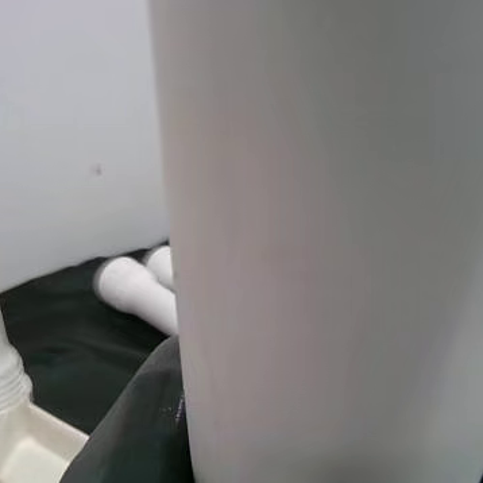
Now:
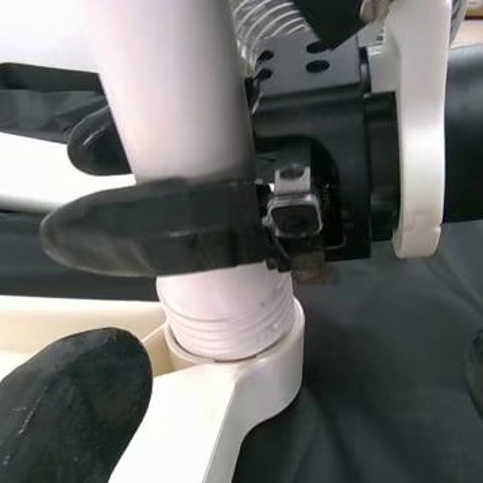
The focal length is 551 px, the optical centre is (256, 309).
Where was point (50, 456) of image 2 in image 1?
on the gripper
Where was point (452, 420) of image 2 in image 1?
out of view
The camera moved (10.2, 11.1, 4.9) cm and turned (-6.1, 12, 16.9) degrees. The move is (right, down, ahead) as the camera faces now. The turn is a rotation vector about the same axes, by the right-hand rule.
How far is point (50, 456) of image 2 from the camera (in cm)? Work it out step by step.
Match in image 1: it moves with the camera, so can't triangulate
Depth ≈ 6.5 cm
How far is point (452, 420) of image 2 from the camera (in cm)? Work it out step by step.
Match in image 1: out of view, so can't triangulate
Depth ≈ 20.0 cm
